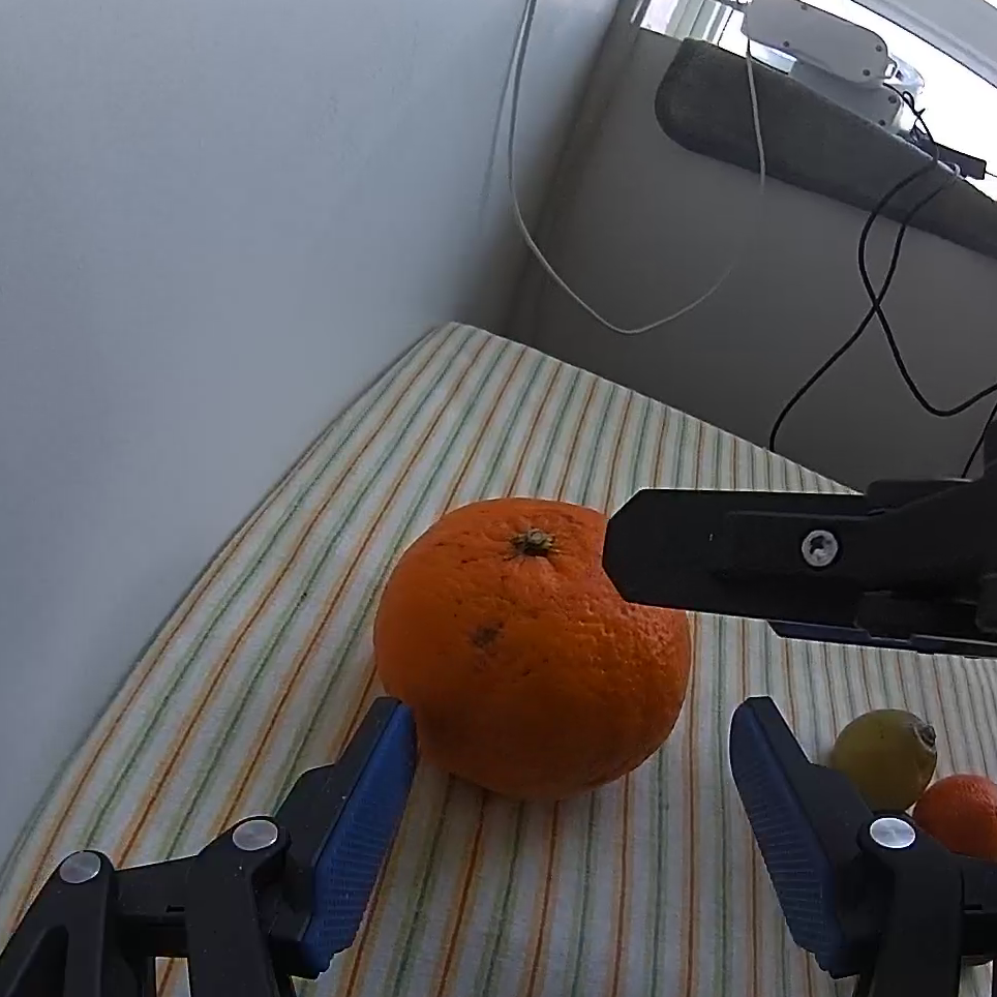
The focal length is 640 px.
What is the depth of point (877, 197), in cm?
36.8
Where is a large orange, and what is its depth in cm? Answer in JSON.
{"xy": [534, 647], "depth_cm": 12.1}
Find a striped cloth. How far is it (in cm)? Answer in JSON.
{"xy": [544, 995], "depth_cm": 11.0}
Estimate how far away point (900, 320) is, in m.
0.425
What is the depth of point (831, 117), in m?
0.350
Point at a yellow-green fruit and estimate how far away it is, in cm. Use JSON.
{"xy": [886, 757], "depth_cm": 16.4}
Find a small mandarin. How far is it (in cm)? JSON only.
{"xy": [959, 813], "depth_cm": 14.9}
